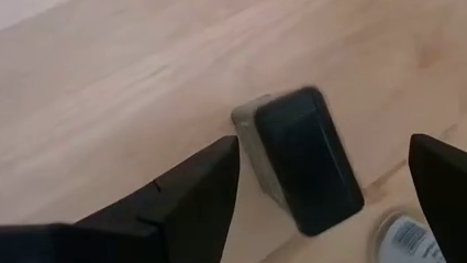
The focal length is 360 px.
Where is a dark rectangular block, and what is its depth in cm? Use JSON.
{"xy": [300, 159], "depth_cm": 14.4}
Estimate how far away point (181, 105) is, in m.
0.21
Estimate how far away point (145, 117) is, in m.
0.20
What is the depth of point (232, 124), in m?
0.22
